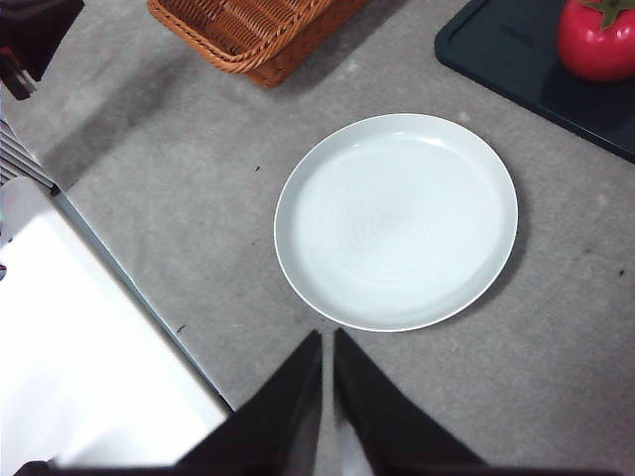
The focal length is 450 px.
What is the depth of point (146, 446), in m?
0.338
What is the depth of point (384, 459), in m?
0.067
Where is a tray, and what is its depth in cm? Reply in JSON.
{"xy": [516, 50], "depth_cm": 39.0}
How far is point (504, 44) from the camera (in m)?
0.396
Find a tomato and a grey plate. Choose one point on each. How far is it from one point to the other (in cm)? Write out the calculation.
Tomato: at (596, 38), depth ≈ 31.7 cm
Grey plate: at (398, 218), depth ≈ 35.5 cm
Difference in the image plane ≈ 18.4 cm
Depth difference = 35.5 - 31.7 = 3.8 cm
Total distance = sqrt(difference in the image plane^2 + depth difference^2) = sqrt(18.4^2 + 3.8^2) = 18.8 cm
